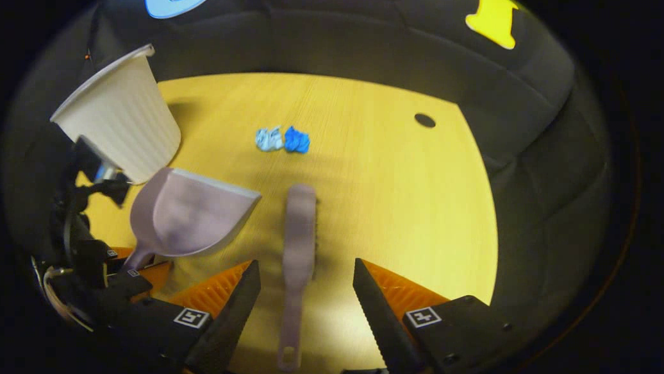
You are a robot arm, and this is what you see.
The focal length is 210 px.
Of the spot at column 437, row 50 and the spot at column 220, row 206, the lower depth value goes to the spot at column 220, row 206.
Of the spot at column 388, row 171 and the spot at column 293, row 224, the lower depth value goes to the spot at column 293, row 224.
Of the spot at column 308, row 204 and the spot at column 363, row 287, the lower depth value goes to the spot at column 363, row 287.
The vector from the spot at column 293, row 224 to the spot at column 308, row 204 has a length of 0.03 m.
The distance between the lens and the spot at column 379, row 98 is 0.45 m.
The vector from the spot at column 388, row 171 to the spot at column 437, row 50 has a length of 0.36 m.
A straight line from the spot at column 379, row 98 to the spot at column 220, row 206 would be 0.43 m long.
